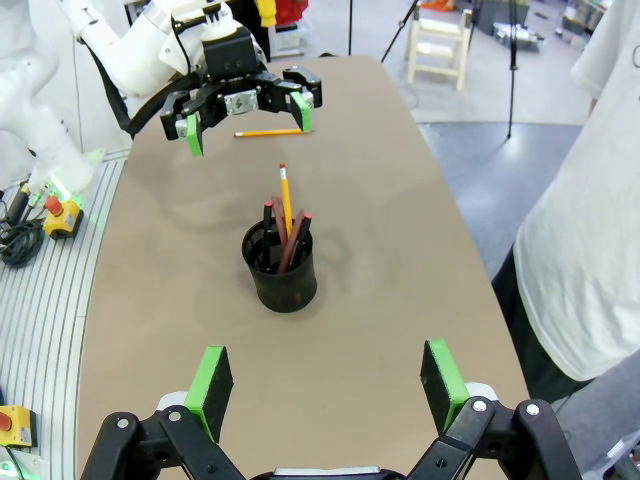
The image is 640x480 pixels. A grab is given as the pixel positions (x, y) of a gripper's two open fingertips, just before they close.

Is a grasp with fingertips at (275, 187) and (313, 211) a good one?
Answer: Yes

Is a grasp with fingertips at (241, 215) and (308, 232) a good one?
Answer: No

